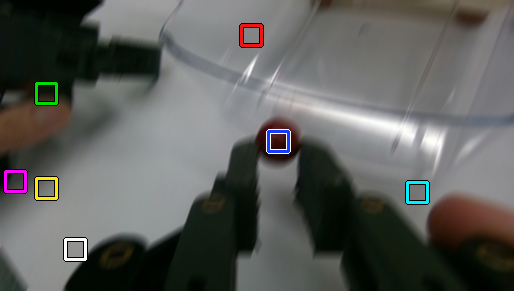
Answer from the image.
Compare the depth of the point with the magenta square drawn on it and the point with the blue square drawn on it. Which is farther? The point with the magenta square drawn on it.
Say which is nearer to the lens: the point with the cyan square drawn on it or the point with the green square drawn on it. Going with the point with the cyan square drawn on it.
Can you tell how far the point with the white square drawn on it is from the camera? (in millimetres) About 143 millimeters from the camera.
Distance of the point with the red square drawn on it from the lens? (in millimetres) Roughly 202 millimeters.
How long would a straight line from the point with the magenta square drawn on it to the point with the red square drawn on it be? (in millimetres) My estimate is 198 millimeters.
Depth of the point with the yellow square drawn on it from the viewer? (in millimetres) It's about 172 millimeters away.
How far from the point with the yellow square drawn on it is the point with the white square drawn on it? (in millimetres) That's roughly 57 millimeters.
